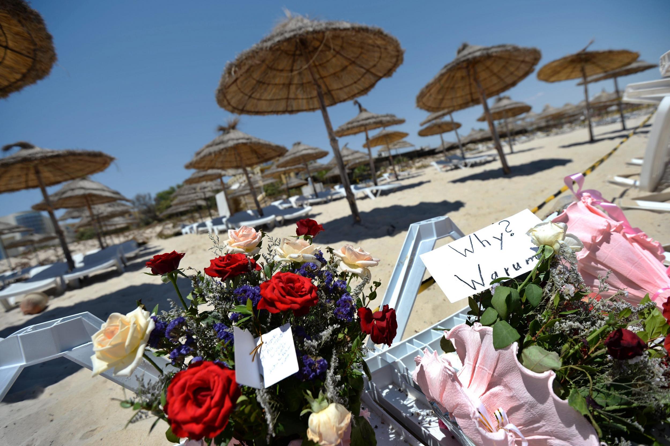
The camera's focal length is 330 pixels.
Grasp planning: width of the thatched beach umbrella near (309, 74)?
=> Close to 2.11 m.
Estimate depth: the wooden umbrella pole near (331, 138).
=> The wooden umbrella pole near (331, 138) sits about 3.80 m away.
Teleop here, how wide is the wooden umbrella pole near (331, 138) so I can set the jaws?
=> Around 0.08 m, I'd say.
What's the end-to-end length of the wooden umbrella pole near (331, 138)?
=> Around 2.19 m, longest side.
